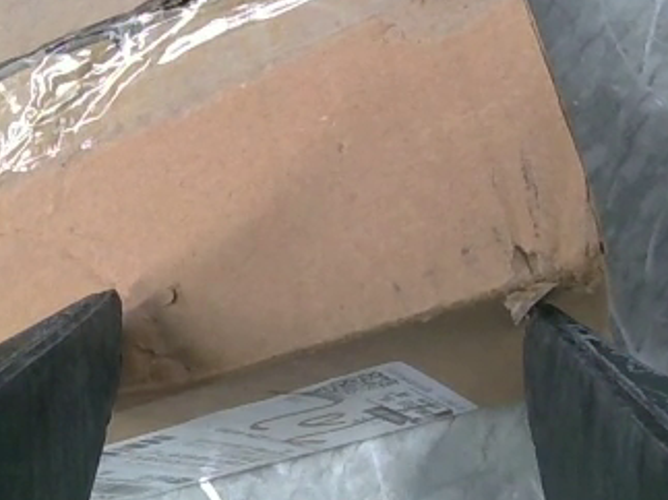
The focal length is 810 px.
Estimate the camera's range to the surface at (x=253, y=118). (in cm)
15.7 centimeters
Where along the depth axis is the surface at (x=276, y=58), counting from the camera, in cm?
15.8 centimeters
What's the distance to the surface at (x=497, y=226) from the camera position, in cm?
13.6 centimeters
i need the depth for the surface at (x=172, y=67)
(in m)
0.166 meters
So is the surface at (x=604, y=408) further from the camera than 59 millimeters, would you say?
yes
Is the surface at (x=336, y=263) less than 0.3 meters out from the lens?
yes
